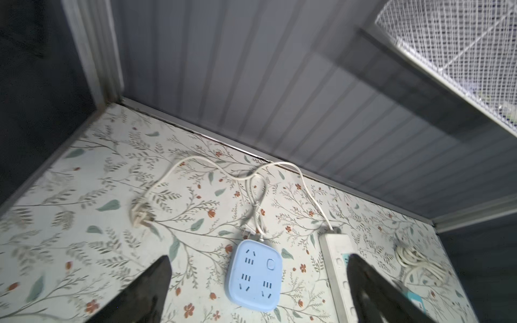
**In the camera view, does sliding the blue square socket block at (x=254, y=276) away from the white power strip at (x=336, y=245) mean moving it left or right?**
left

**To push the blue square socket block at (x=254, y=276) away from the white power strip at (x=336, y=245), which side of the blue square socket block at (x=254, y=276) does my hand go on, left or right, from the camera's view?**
right

